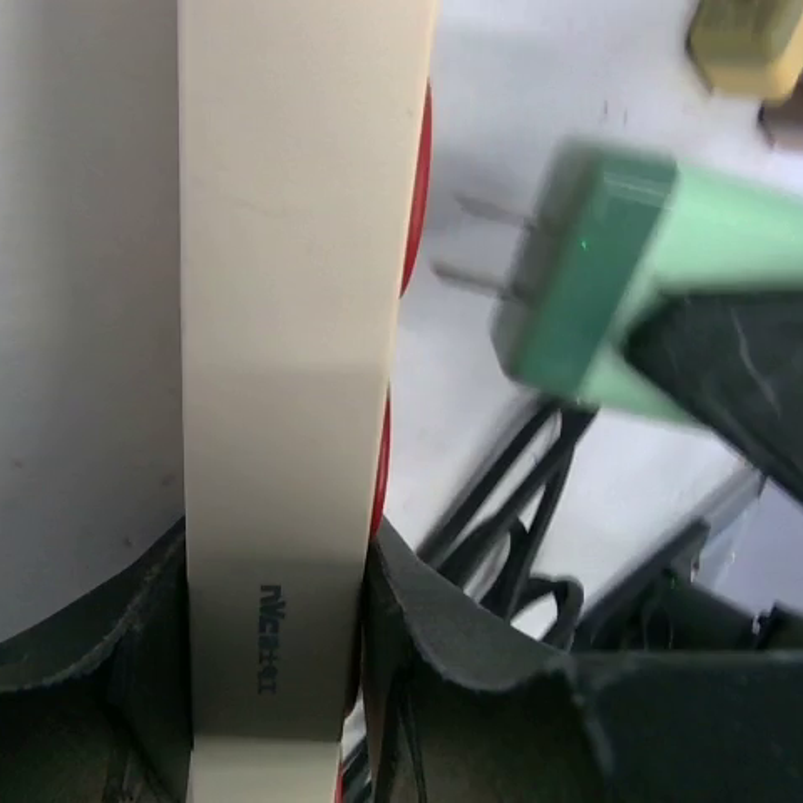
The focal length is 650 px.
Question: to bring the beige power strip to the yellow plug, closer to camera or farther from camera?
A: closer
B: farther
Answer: B

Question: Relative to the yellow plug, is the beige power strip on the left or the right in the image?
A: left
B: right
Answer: A

